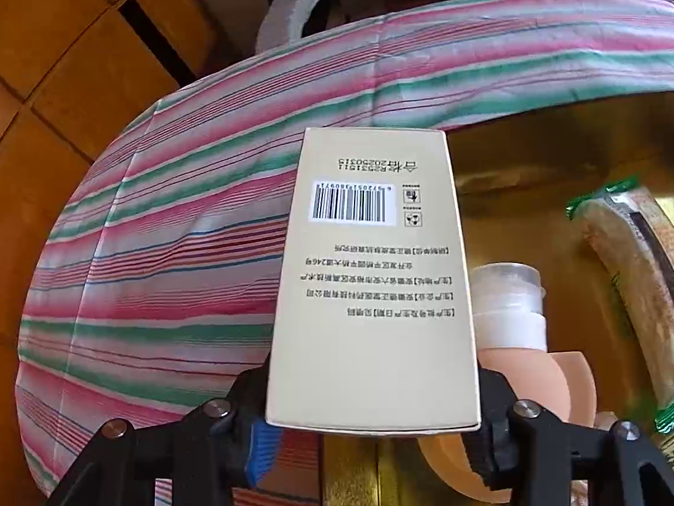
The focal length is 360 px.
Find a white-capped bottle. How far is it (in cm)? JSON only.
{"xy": [508, 309], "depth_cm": 12.4}
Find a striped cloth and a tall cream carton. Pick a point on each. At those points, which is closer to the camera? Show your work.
Striped cloth: at (191, 256), depth ≈ 25.5 cm
Tall cream carton: at (373, 279), depth ≈ 9.5 cm
Comparison: 9.5 < 25.5
Closer: tall cream carton
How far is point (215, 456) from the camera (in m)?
0.061
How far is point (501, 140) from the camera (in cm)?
16.2
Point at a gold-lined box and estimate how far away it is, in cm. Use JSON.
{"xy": [508, 162], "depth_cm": 17.4}
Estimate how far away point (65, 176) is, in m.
0.509
